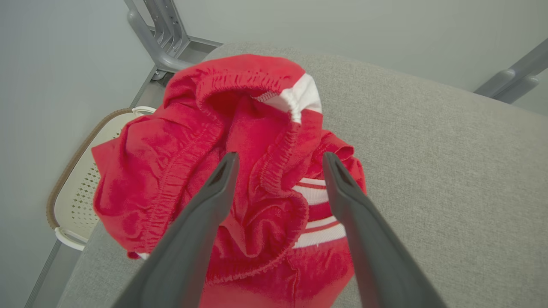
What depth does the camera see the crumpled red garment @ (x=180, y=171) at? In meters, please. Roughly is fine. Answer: 0.14
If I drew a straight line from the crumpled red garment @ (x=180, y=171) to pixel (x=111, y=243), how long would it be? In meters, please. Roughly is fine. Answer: 0.15
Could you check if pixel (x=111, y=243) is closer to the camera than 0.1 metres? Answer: No
